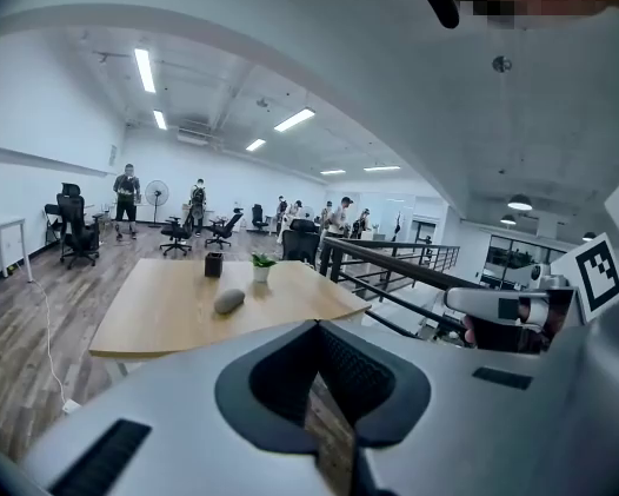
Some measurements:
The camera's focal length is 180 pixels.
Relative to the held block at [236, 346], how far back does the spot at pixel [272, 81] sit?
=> No held block in this image
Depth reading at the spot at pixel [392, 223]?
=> 5.03 m
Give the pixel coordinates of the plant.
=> [261, 262]
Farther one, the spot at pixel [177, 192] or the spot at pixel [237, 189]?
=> The spot at pixel [237, 189]
